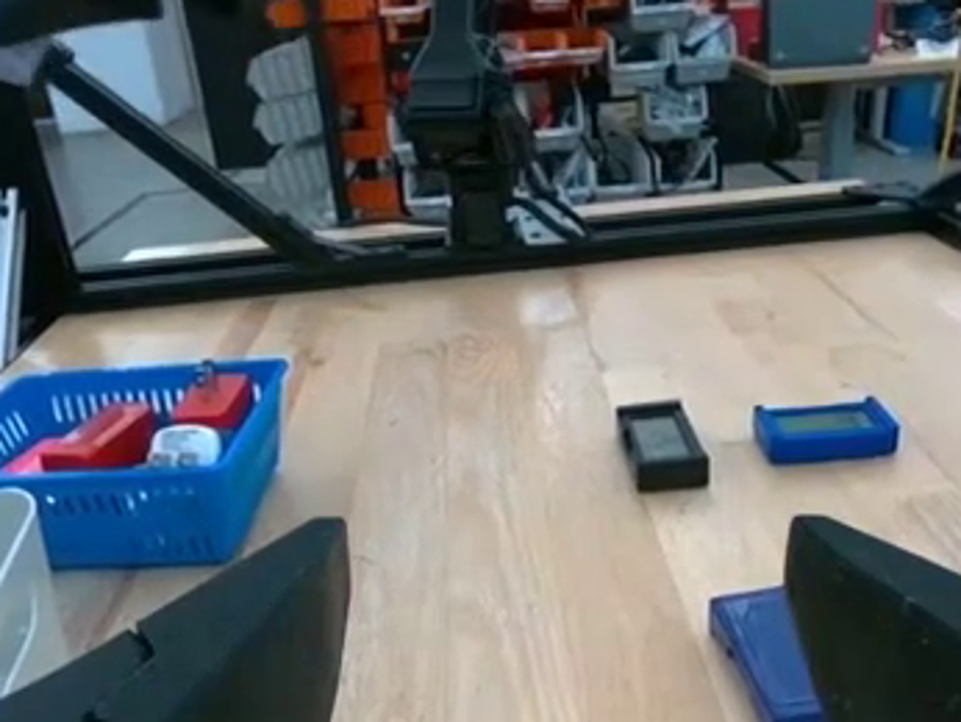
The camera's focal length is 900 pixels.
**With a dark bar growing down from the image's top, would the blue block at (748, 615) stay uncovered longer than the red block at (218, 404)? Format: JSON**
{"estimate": "yes"}

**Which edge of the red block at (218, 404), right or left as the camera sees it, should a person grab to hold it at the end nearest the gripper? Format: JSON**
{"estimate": "right"}

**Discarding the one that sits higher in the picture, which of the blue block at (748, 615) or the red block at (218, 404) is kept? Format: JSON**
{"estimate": "the blue block"}

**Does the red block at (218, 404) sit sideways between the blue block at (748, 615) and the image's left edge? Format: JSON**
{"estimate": "yes"}

